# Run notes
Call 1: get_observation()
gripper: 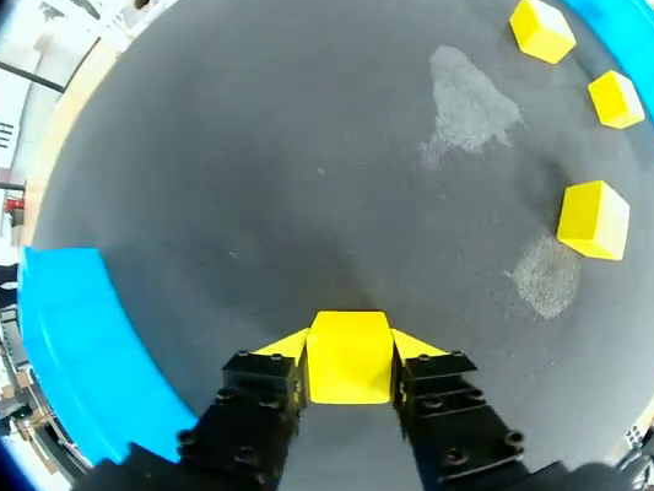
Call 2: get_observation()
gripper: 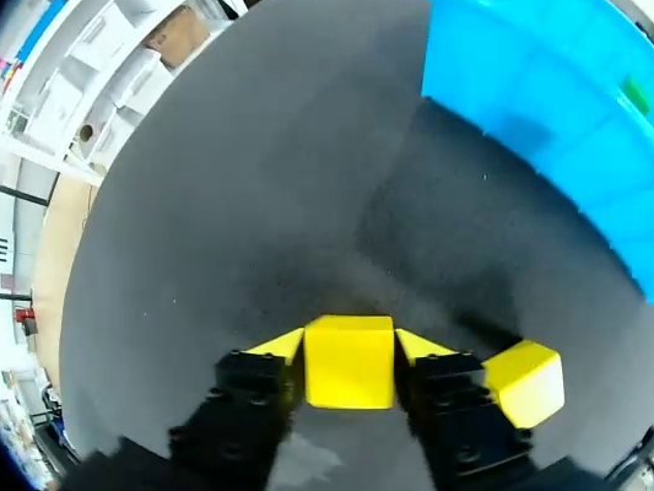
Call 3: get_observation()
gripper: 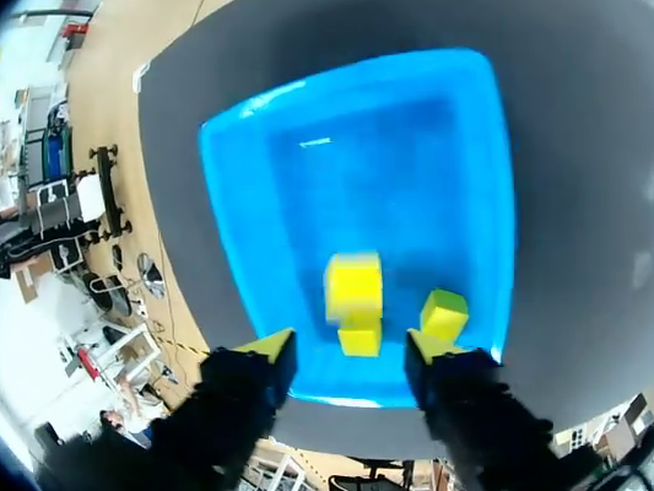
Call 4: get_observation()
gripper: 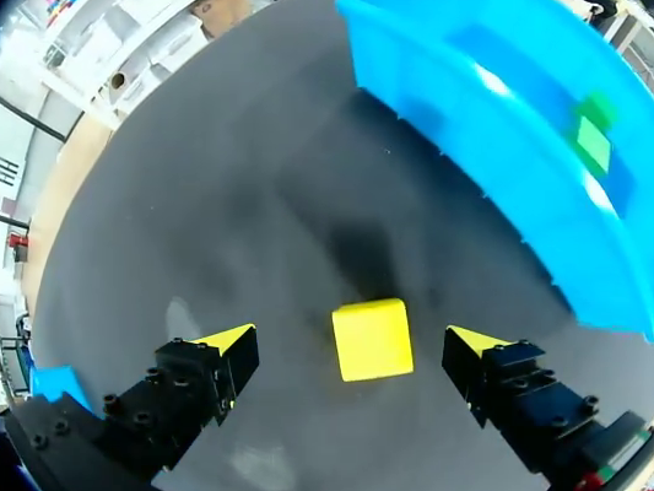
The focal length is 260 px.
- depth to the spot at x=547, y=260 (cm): 10
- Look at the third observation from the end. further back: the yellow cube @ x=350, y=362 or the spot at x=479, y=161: spot at x=479, y=161
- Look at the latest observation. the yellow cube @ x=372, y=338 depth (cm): 10
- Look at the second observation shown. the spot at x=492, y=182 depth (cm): 10
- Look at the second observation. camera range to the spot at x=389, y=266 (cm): 11
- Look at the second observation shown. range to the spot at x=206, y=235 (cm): 13
